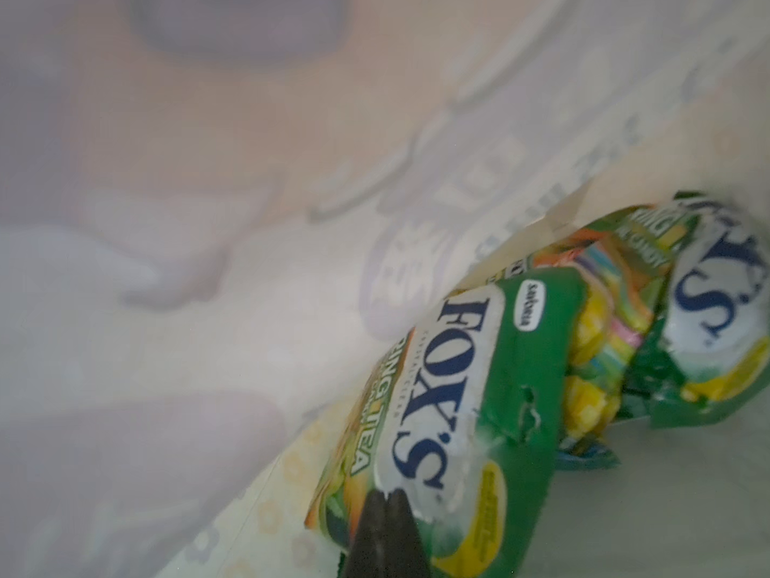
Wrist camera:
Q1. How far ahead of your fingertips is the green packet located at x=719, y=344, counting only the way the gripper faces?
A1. 0.05 m from the fingertips.

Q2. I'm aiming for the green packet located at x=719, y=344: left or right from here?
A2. Easy: right.

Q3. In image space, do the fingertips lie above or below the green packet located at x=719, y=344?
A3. In the camera image, the fingertips are below the green packet located at x=719, y=344.

